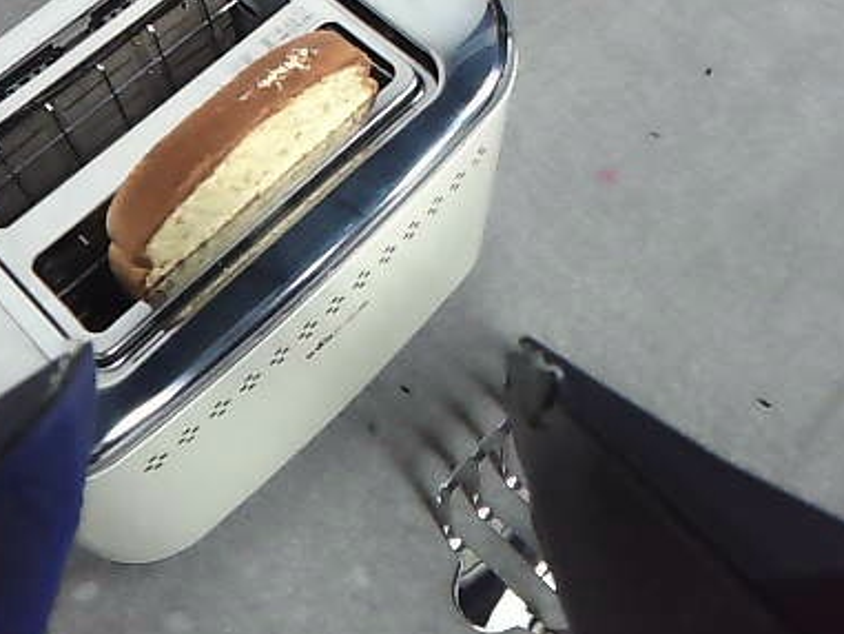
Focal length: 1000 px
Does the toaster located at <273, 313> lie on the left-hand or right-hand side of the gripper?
left

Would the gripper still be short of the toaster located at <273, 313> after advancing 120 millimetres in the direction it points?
yes

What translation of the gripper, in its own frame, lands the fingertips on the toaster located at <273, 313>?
left by 10 millimetres, down by 85 millimetres, forward by 173 millimetres

